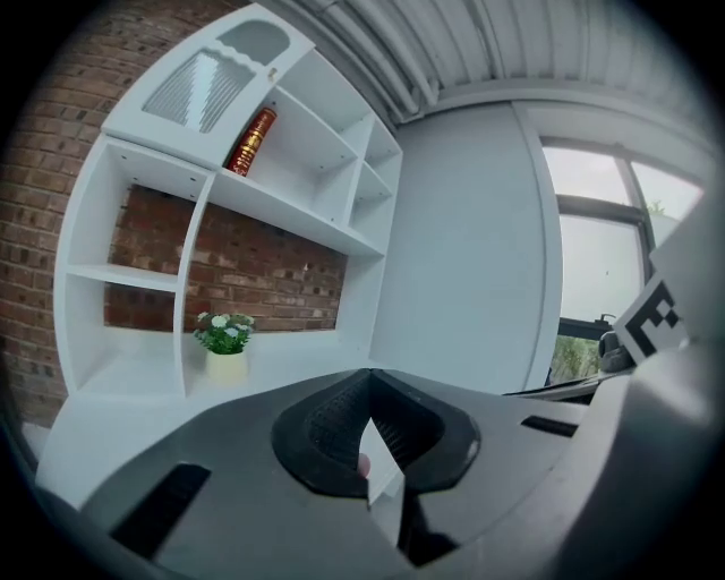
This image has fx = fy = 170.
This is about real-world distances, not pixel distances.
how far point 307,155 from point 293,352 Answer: 82.7 cm.
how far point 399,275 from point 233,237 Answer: 85.6 cm.
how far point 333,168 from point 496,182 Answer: 89.5 cm.
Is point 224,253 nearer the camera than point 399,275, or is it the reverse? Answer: Point 224,253.
